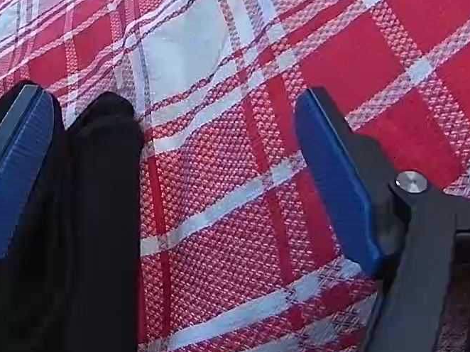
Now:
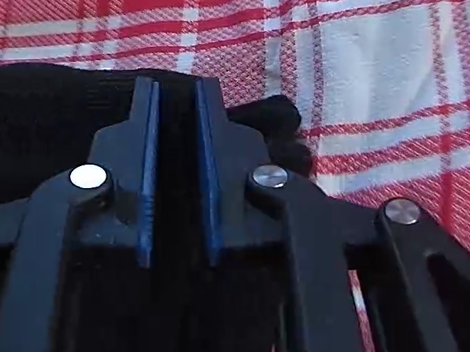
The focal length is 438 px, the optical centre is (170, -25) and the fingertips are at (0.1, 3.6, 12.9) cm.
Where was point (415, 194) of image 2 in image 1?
[224, 122]
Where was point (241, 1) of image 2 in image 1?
[100, 53]
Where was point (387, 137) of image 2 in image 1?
[200, 93]
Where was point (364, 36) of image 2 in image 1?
[173, 33]
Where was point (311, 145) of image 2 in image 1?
[146, 121]
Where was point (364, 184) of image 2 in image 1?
[188, 133]
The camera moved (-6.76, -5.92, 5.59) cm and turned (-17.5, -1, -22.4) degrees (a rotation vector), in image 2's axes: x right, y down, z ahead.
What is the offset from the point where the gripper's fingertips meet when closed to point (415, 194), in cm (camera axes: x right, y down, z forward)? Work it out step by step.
In image 1: (224, 122)
Lens distortion: too large to triangulate
Estimated depth ~ 11.1 cm
Right of the camera ~ 7.8 cm
Down from the camera ~ 7.0 cm
Offset = (right, down, depth) - fingertips = (7.8, 7.0, 11.1) - (0.1, 3.6, 12.9) = (7.7, 3.4, -1.8) cm
Between the fingers? no
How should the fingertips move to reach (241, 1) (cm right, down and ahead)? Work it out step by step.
In image 1: (100, 53)
Lens distortion: small
Without the rotation = (100, 53) rotated by (17.5, 1, 22.4) degrees = (109, -110)
Parallax in x = 109 - 241 = -132 px
Pixels from centre = 109 - 170 = -61 px
Depth = (focal length * move right - pixels from centre * move ahead) / parallax = (438 * (-6.76) - (-61) * 5.59) / (-132) = (-2960.88 - (-340.99)) / (-132) = -2619.89 / (-132) = 19.8 cm
Right of the camera = (x - centre x) * depth / focal length = (241 - 170) * 19.8 / 438 = 3.2 cm
Down from the camera = (y - centre y) * depth / focal length = (1 - (-25)) * 19.8 / 438 = 1.2 cm
Offset = (right, down, depth) - fingertips = (3.2, 1.2, 19.8) - (0.1, 3.6, 12.9) = (3.1, -2.4, 6.9) cm
Between the fingers? no
